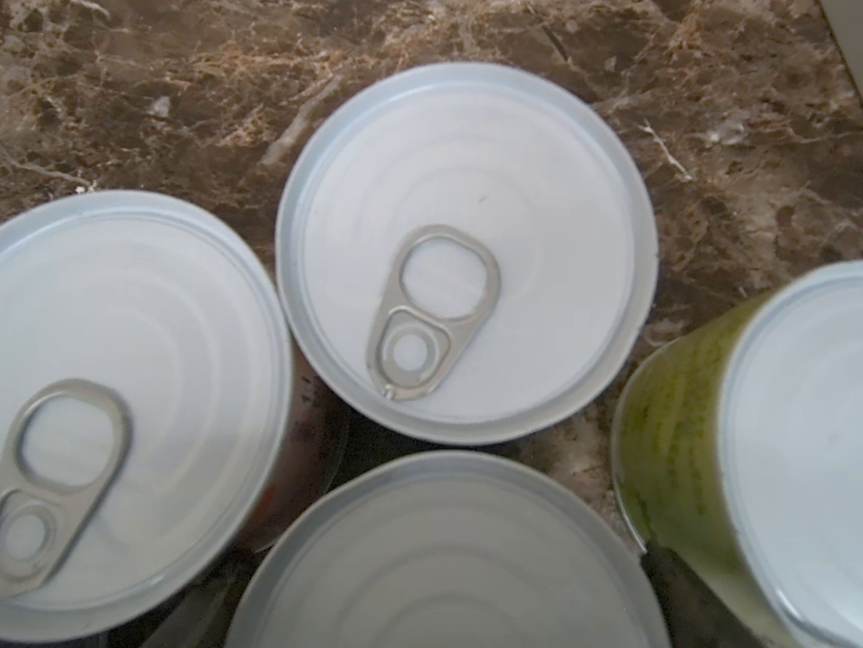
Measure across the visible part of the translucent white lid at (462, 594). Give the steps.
Actual span ≈ 6.3 cm
Edge pixels: (244, 594), (652, 594)
Span in the image = 652 - 244 = 408 px
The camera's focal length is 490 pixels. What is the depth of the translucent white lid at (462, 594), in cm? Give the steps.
Depth = focal length × actual span / span in the image = 490 × 6.3 / 408 = 7.6 cm
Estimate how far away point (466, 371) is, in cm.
9.2
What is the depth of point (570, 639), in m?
0.071
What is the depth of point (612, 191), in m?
0.098
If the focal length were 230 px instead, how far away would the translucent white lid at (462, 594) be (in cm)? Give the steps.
Depth = focal length × actual span / span in the image = 230 × 6.3 / 408 = 3.6 cm
